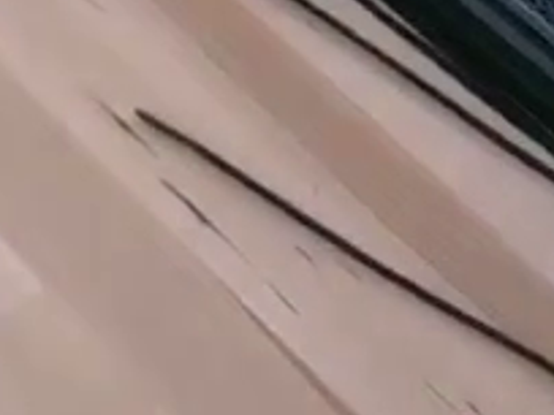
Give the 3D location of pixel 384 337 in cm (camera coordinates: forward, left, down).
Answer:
(28.3, -3.4, 4.3)

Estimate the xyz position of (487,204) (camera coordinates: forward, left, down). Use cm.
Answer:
(31.8, -7.5, 0.0)

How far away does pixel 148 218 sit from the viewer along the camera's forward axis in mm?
290

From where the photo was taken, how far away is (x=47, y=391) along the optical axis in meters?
0.253

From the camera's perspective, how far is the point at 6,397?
9.85 inches

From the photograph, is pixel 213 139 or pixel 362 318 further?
pixel 213 139

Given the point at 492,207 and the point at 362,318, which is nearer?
the point at 362,318

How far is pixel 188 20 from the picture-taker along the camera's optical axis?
1.105ft

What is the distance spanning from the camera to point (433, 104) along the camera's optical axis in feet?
1.108

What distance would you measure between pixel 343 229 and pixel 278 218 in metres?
0.023

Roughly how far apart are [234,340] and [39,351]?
6.0 centimetres

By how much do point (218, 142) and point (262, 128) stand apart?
17 millimetres

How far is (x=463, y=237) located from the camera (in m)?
0.309

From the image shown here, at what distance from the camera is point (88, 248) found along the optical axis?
28.1 centimetres

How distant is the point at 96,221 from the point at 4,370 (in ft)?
0.191

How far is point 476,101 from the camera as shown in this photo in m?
0.342

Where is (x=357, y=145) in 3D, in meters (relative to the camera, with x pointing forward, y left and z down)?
(0.321, -0.028, -0.022)

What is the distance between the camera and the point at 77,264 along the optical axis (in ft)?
0.909

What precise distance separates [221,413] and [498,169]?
5.52 inches

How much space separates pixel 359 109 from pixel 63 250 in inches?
4.76
